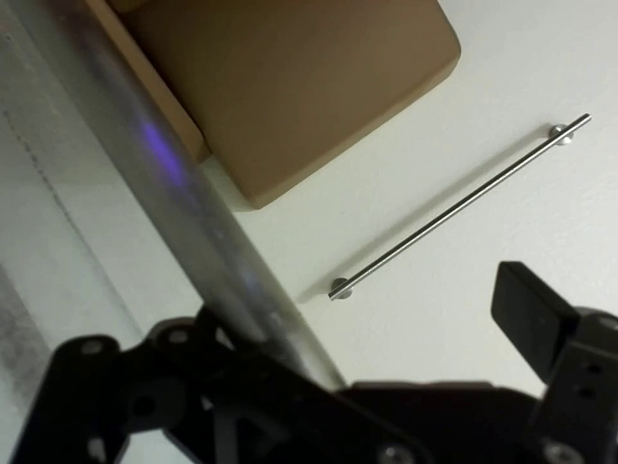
(1) At what distance from the camera does the surface at (394, 158) appear? Tell me briefly.
Solution: Roughly 44.7 in from the viewpoint.
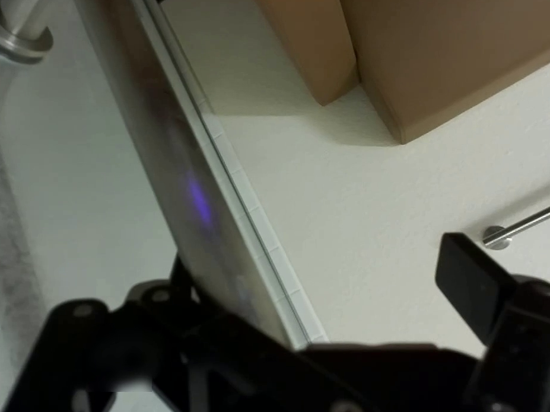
(2) At what distance from the camera does the surface at (335, 81) appear? Tell me briefly.
Solution: Roughly 37.8 in from the viewpoint.
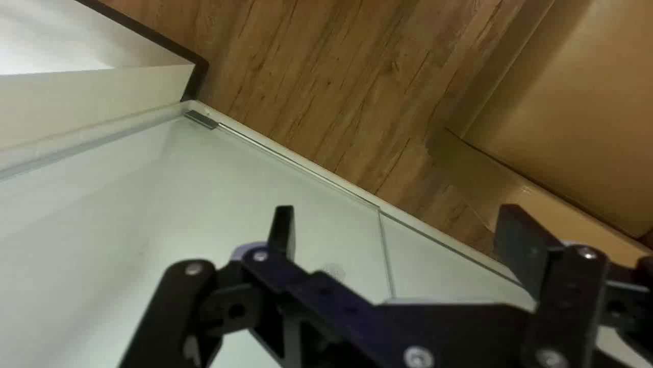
(3) At what distance from the camera does the surface at (601, 181) appear? Tell me briefly.
Solution: Roughly 34.8 in from the viewpoint.
